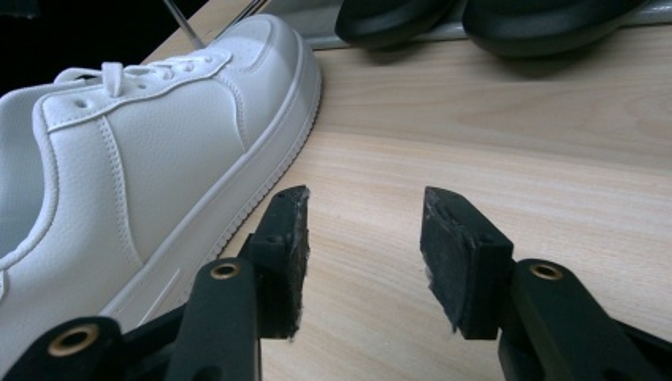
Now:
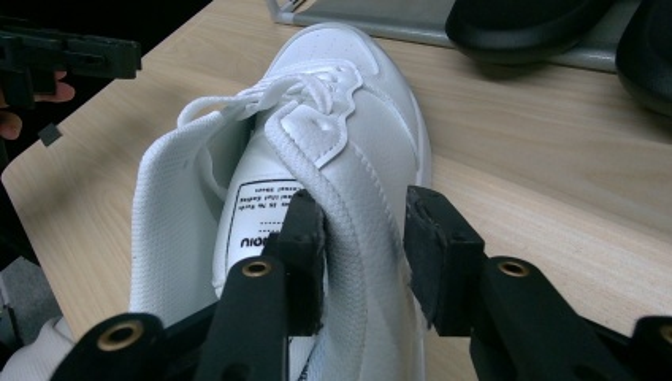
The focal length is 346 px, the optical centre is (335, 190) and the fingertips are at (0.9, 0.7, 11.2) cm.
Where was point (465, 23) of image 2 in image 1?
[345, 17]
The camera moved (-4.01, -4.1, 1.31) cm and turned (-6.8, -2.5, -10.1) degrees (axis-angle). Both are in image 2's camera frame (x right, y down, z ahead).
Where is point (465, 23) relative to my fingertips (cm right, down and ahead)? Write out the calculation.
Same point in image 1: (345, 17)
Lens distortion: small
Without the rotation = (345, 17) rotated by (6.8, 2.5, 10.1) degrees = (398, -32)
Disparity in x = 398 - 465 = -67 px
Pixels from centre = 398 - 335 = 63 px
Depth = (focal length * move right - pixels from centre * move ahead) / disparity = (346 * (-4.01) - 63 * 1.31) / (-67) = (-1387.46 - 82.53) / (-67) = -1469.99 / (-67) = 21.9 cm
Right of the camera = (x - centre x) * depth / focal length = (465 - 335) * 21.9 / 346 = 8.2 cm
Down from the camera = (y - centre y) * depth / focal length = (23 - 190) * 21.9 / 346 = -10.6 cm
Offset = (right, down, depth) - fingertips = (8.2, -10.6, 21.9) - (0.9, 0.7, 11.2) = (7.3, -11.3, 10.7) cm
If I closed now, would that point be between the fingertips? no
